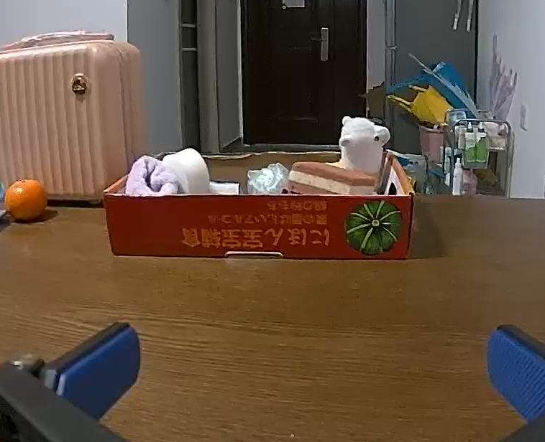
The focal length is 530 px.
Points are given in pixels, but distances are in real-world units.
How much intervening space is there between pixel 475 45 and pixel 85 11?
2336 millimetres

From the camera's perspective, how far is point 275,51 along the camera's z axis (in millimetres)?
4937

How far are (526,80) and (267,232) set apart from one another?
169.7cm

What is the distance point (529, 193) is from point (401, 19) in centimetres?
163.4

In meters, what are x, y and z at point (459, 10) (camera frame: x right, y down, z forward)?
(1.099, -1.255, 2.871)

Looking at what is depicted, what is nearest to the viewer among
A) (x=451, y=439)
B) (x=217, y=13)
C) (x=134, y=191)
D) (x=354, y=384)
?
(x=451, y=439)

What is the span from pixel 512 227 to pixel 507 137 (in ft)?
5.351

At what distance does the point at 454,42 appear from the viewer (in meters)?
2.946

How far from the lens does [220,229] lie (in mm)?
557

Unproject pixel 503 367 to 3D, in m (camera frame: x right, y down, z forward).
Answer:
(0.056, 0.037, 0.120)

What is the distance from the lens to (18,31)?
2976mm

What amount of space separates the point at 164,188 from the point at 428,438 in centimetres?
39.0

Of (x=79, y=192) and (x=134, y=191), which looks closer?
(x=134, y=191)

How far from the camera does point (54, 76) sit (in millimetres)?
705

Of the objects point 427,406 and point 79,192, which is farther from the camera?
point 79,192

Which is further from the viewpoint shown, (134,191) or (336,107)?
(336,107)

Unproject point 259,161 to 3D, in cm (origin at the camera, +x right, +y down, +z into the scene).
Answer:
(-1.9, -8.5, 76.1)

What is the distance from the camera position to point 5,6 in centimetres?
293.9

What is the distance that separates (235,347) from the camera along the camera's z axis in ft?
1.308

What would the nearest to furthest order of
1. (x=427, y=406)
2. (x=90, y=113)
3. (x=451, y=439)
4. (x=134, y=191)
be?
(x=451, y=439), (x=427, y=406), (x=134, y=191), (x=90, y=113)

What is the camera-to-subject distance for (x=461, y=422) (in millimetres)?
301

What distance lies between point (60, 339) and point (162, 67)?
10.704ft

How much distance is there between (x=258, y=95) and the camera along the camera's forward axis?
511.6 cm
